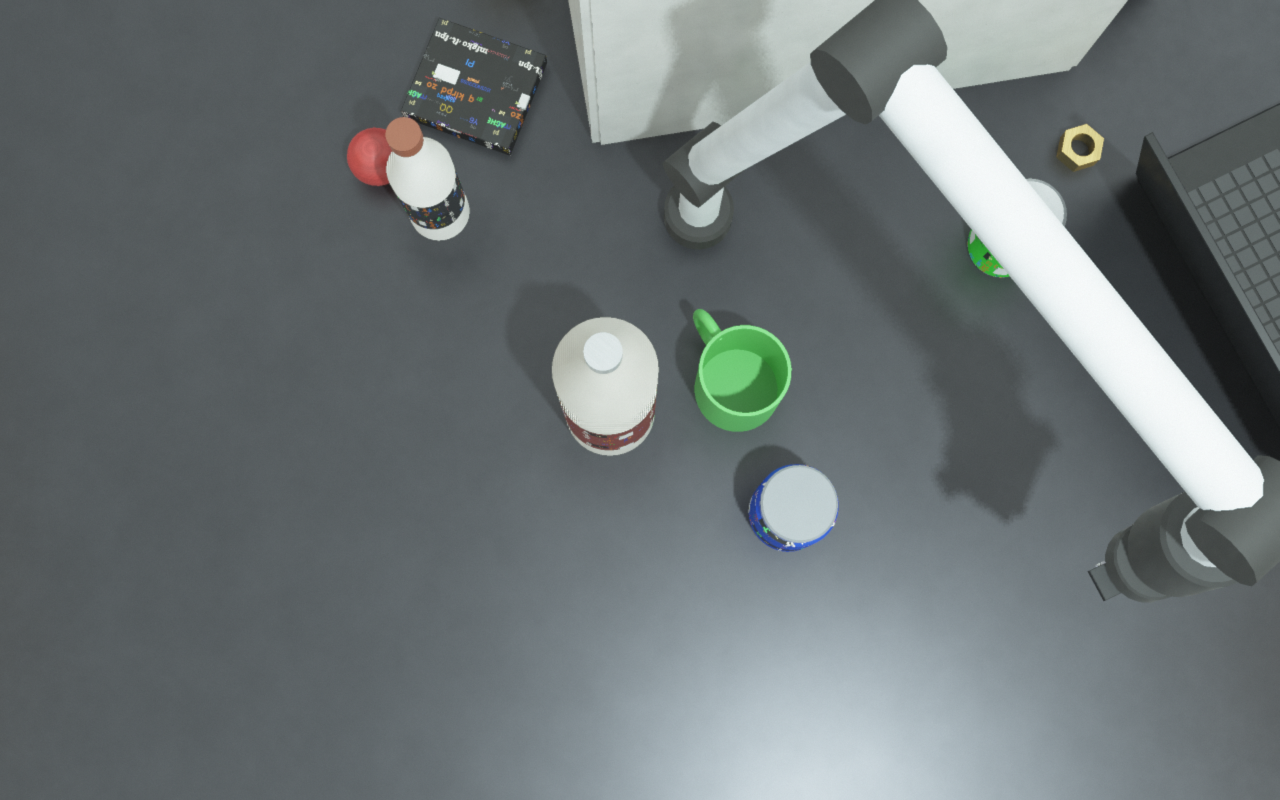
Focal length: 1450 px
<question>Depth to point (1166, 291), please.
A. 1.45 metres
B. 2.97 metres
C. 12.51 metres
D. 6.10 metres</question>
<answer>A. 1.45 metres</answer>
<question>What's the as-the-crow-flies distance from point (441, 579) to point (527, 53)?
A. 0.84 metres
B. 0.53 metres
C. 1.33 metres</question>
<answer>B. 0.53 metres</answer>
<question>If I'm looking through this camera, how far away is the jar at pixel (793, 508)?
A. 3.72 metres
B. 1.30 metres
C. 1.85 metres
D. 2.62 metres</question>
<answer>B. 1.30 metres</answer>
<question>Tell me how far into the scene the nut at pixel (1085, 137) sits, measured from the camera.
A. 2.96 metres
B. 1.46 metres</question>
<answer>B. 1.46 metres</answer>
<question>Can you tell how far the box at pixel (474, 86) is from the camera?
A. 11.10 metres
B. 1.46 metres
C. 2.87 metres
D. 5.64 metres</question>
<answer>B. 1.46 metres</answer>
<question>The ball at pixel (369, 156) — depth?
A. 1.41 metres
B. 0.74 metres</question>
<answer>A. 1.41 metres</answer>
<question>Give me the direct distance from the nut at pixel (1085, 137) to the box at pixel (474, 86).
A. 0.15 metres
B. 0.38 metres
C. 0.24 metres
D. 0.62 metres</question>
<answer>D. 0.62 metres</answer>
